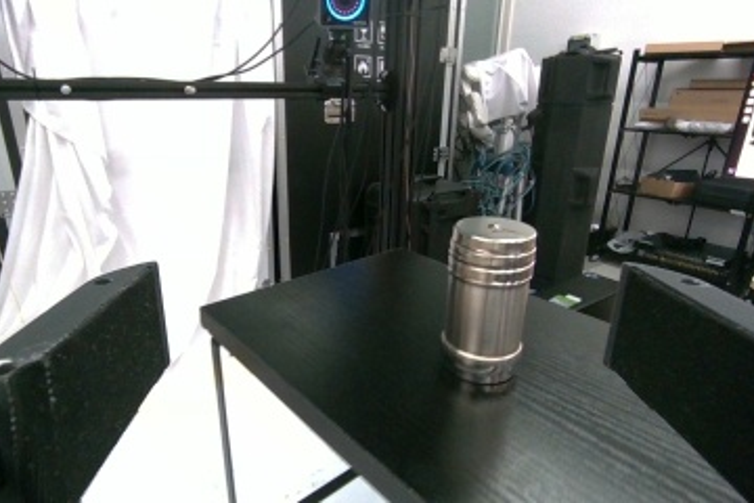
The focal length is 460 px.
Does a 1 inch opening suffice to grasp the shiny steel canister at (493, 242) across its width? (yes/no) No
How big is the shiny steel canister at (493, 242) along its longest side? 3 inches
